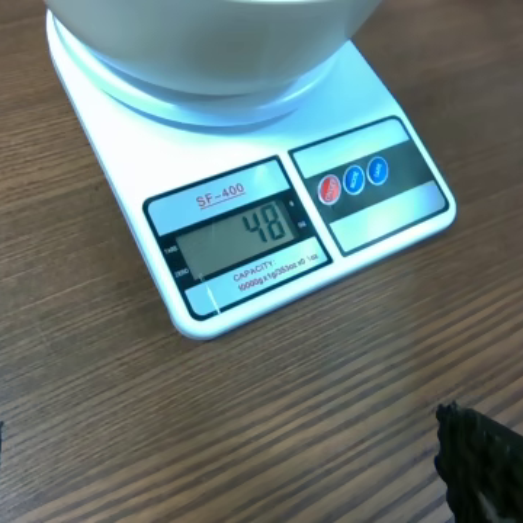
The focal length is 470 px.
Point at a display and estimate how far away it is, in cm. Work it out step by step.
Position in the image: (238, 237)
Edges: (185, 260), (288, 215)
Apparent size = √((288 - 185)² + (260 - 215)²) = 112 px
Real size ≈ 5.1 cm
Depth = focal length × real size / apparent size = 470 × 5.1 / 112 = 21.4 cm
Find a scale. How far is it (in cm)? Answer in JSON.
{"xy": [278, 186], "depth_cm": 21.3}
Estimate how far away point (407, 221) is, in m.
0.224
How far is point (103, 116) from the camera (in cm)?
21.0
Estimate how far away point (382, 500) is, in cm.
19.1
